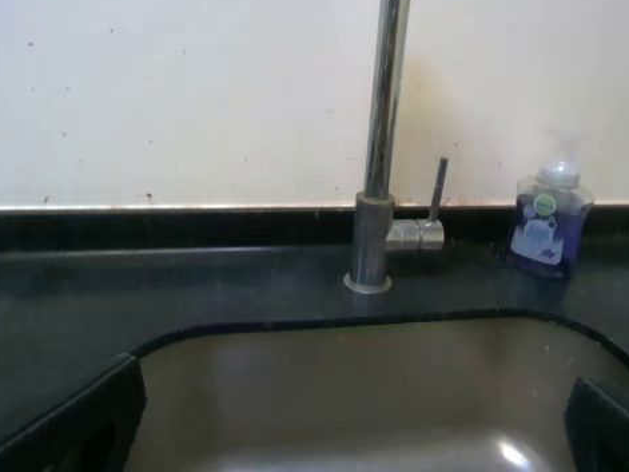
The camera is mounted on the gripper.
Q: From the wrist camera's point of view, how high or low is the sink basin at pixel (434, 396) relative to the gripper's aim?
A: down by 268 millimetres
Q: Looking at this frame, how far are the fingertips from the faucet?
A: 324 millimetres
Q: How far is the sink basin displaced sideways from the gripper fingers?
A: right by 73 millimetres
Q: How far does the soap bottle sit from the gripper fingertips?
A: 435 millimetres
